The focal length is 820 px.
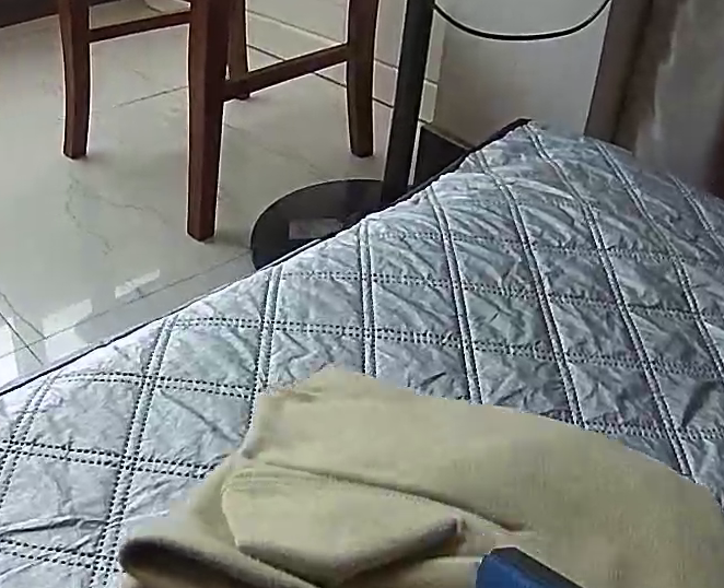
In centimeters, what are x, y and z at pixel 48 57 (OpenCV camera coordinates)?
(-67.6, -54.1, 166.6)

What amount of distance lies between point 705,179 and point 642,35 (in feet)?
0.68

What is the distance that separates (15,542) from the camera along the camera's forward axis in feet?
0.88

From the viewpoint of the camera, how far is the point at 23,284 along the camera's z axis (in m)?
1.02

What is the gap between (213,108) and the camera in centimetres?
104.2

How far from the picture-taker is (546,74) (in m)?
1.08

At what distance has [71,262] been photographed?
1.07 m

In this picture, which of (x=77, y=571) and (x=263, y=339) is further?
(x=263, y=339)

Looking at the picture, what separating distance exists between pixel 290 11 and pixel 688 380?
1.40 meters

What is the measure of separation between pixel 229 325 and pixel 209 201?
29.57 inches

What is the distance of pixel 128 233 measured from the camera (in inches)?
44.78

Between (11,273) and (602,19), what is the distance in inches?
33.81

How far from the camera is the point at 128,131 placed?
54.89 inches

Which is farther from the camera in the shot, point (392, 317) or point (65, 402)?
point (392, 317)

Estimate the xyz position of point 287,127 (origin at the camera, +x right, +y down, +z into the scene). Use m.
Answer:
(-0.129, -0.302, 1.450)

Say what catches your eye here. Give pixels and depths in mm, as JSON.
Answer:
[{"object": "bed", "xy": [604, 305], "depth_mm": 440}]

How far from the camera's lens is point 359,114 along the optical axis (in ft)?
4.38

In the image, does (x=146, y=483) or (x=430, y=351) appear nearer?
(x=146, y=483)
